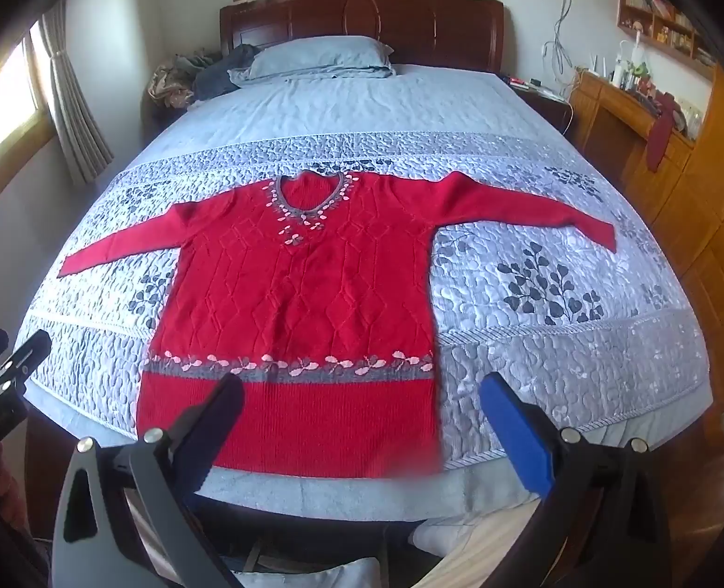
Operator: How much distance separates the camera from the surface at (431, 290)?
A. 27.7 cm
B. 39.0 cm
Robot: B
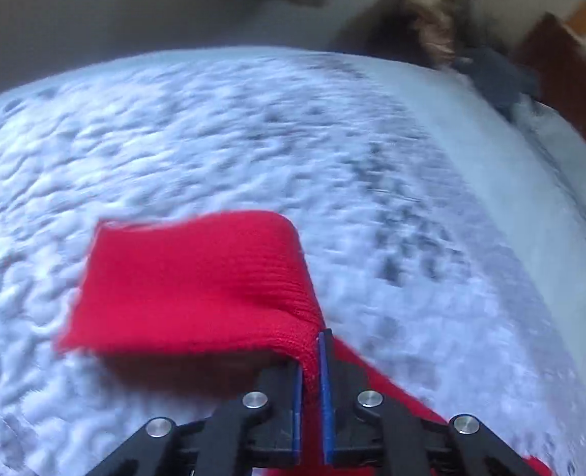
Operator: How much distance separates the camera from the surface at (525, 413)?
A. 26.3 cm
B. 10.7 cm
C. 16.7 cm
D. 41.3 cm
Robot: A
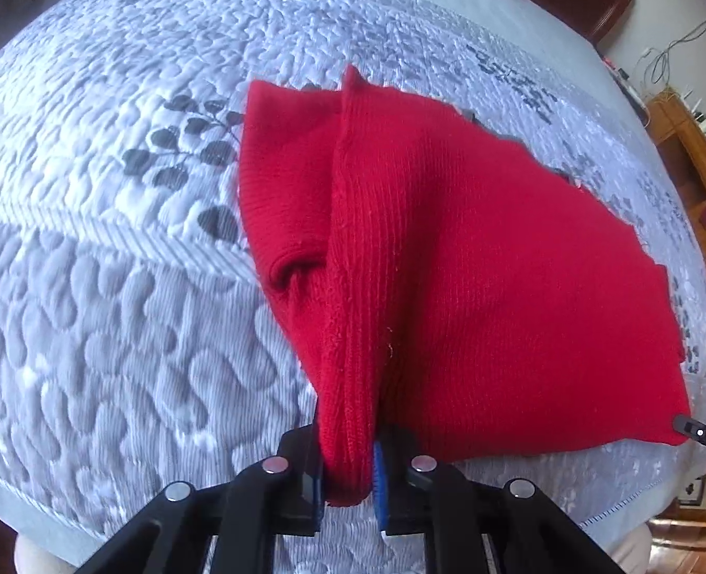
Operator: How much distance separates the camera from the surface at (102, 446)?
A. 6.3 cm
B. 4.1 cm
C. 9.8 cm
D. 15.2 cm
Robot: C
